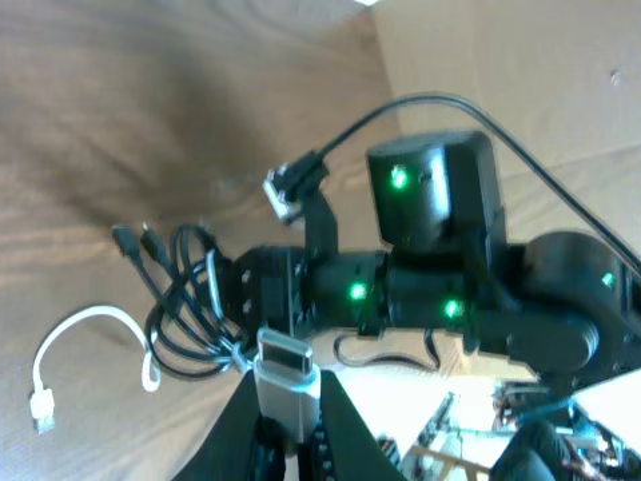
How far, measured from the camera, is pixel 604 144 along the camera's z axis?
734mm

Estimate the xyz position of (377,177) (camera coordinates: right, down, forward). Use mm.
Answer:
(32, -36, 249)

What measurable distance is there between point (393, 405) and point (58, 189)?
595mm

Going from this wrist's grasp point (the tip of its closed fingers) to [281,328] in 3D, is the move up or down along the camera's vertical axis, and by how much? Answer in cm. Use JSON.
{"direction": "down", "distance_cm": 2.3}

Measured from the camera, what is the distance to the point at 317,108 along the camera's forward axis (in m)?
0.678

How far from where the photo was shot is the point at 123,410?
36.4cm

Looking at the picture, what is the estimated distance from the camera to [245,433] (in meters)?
0.066

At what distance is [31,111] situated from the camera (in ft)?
1.115

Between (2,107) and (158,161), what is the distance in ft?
0.460

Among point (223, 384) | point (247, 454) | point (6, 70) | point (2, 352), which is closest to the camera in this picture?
point (247, 454)

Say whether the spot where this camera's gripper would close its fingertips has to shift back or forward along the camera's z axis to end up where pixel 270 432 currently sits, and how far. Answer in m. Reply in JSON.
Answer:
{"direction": "back", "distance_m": 0.018}

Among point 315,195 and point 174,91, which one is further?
point 174,91

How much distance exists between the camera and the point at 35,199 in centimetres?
33.2

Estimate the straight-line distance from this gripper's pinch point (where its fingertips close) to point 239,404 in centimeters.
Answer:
2.2

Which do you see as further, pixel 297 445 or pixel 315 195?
pixel 315 195

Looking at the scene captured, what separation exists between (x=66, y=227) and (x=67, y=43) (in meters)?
0.169

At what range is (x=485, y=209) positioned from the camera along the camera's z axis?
236 mm

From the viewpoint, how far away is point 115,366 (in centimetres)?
36.5

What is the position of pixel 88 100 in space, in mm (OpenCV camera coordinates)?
(-212, -128, 382)

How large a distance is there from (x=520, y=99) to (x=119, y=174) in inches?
27.18

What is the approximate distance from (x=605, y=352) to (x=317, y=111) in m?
0.542

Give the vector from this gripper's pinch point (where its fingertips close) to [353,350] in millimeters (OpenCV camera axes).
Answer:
(55, 130, 557)

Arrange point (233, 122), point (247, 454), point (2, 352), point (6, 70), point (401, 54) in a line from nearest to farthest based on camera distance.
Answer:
point (247, 454) < point (2, 352) < point (6, 70) < point (233, 122) < point (401, 54)

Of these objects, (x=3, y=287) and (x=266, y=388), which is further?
(x=3, y=287)

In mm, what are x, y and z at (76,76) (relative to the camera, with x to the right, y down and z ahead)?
(-220, -148, 376)

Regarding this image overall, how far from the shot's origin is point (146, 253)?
0.402 meters

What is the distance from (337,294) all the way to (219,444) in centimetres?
22.8
